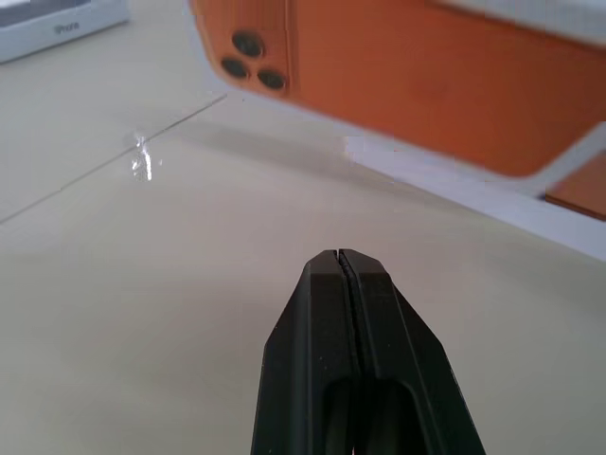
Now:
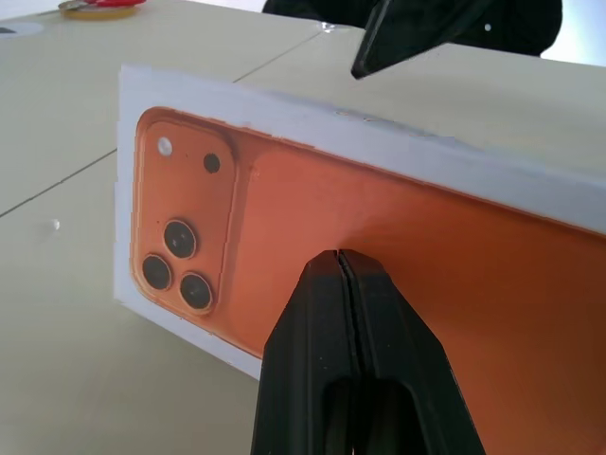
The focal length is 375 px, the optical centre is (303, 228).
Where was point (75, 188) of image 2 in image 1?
[222, 106]
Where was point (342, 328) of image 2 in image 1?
on the gripper
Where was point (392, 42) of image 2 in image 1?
out of view
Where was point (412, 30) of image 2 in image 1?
out of view
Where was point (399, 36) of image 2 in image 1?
out of view
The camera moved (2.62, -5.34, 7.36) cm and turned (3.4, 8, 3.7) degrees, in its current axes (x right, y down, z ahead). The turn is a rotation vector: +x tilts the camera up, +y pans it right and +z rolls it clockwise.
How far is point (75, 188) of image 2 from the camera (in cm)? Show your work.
Same point in image 1: (222, 106)
Lens distortion: small
Corrected for the turn = (222, 106) rotated by (-3.4, -8, -3.7) degrees = (160, 133)
Shift in x = 160 − 75 = 85 px
Pixels from centre = 160 − 303 = -143 px
Depth = (focal length × move right − pixels from centre × move ahead) ÷ shift = (375 × 2.62 − (-143) × 7.36) ÷ 85 = (982.5 − (-1052.48)) ÷ 85 = 2034.98 ÷ 85 = 23.9 cm
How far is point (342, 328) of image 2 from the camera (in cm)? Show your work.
Same point in image 1: it moves with the camera, so can't triangulate
Depth ≈ 6.4 cm
